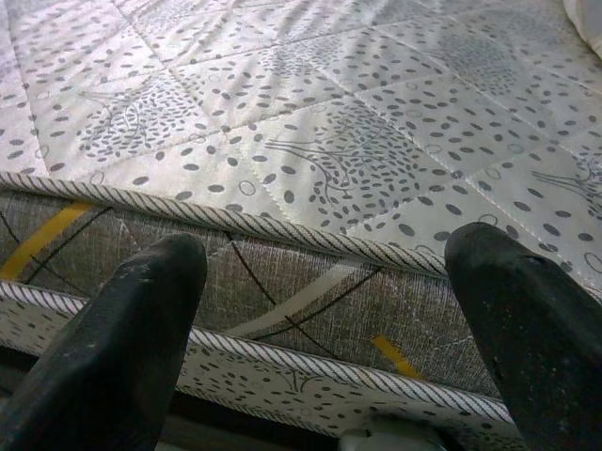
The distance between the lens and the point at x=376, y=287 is 18.0 centimetres.
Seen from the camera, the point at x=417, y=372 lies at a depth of 19.4 centimetres.
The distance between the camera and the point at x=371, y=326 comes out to 18.8 centimetres.
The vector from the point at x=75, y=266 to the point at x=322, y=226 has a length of 14.2 centimetres.
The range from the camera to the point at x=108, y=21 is 34.4 centimetres.
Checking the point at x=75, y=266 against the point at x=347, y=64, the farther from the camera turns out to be the point at x=347, y=64.
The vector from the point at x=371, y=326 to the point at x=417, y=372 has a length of 3.6 centimetres.
